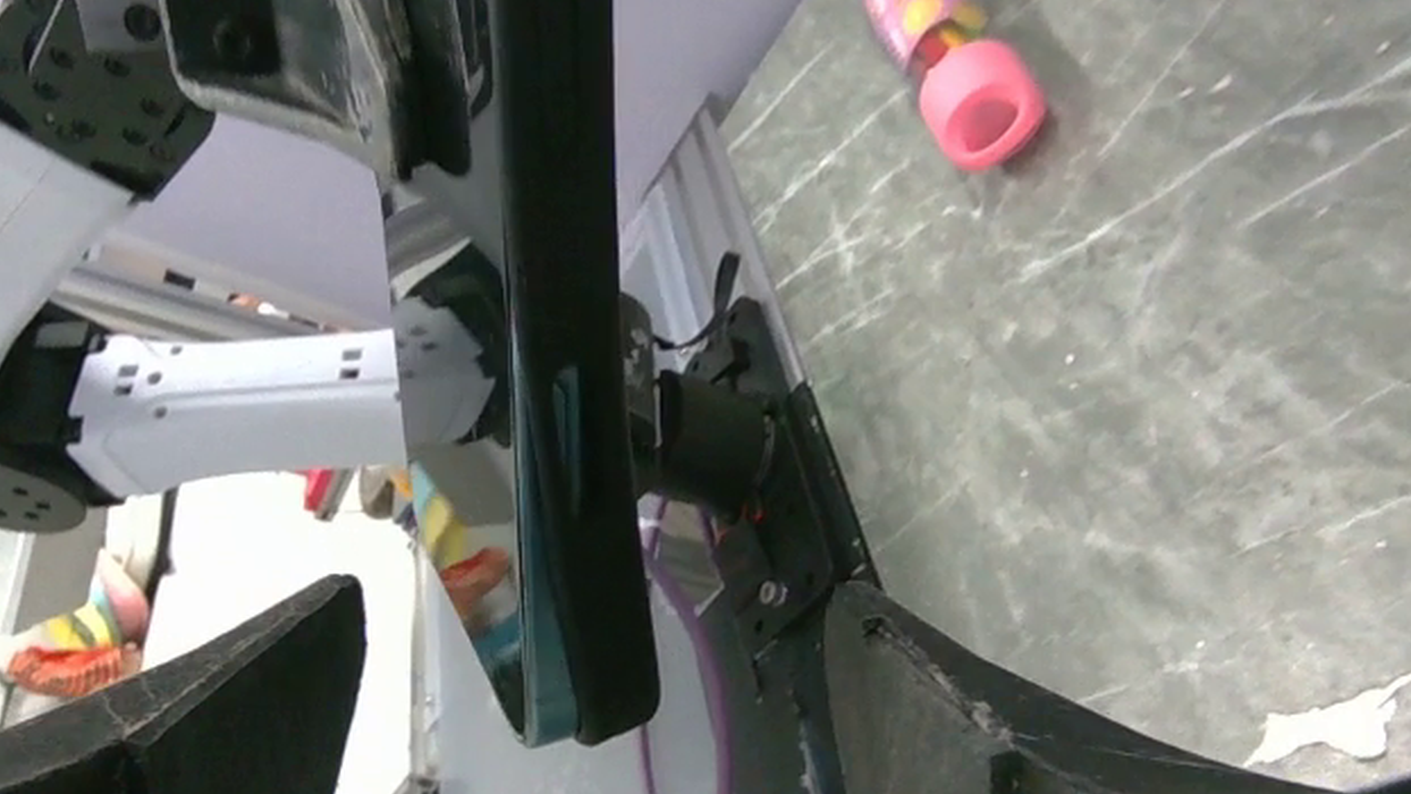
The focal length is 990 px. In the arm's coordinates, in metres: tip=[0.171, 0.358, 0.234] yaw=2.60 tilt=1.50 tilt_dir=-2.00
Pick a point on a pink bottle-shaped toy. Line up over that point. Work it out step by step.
Pink bottle-shaped toy: pixel (981, 98)
Where the gripper would land: (1378, 791)
Error right in the picture: about -0.023 m
Error up in the picture: about 0.269 m
Picture right, in the arm's axes = (cos(yaw), sin(yaw)) = (cos(2.60), sin(2.60)) = (-0.857, 0.516)
Picture up, in the arm's axes = (-sin(yaw), cos(yaw)) = (-0.516, -0.857)
Move = error right * picture right + error up * picture up = -0.023 * (-0.857, 0.516) + 0.269 * (-0.516, -0.857) = (-0.119, -0.242) m
Target = tip + move = (0.171, 0.358) + (-0.119, -0.242) = (0.052, 0.116) m
Distance to move = sqrt((-0.119)^2 + (-0.242)^2) = 0.270 m
Lined up before moving (within 0.02 m)? 0.270 >= 0.02, so no
